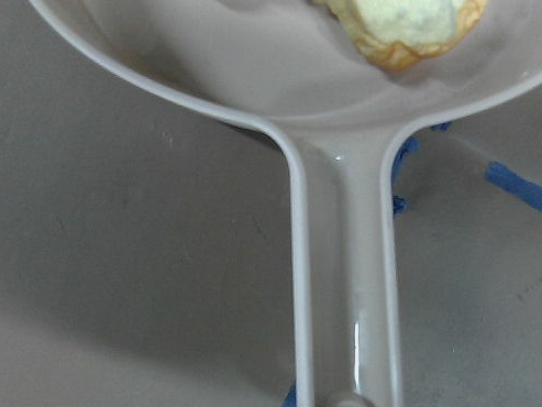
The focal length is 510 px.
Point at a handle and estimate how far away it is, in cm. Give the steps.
Position in the image: (345, 303)
Edges: (295, 331), (398, 328)
Size in the image = √((398 - 295)² + (331 - 328)²) = 103 px
True size ≈ 3.0 cm
Depth = focal length × true size / size in the image = 510 × 3.0 / 103 = 14.9 cm
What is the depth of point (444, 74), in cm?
21.2
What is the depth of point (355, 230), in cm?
15.5
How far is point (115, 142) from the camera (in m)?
0.210
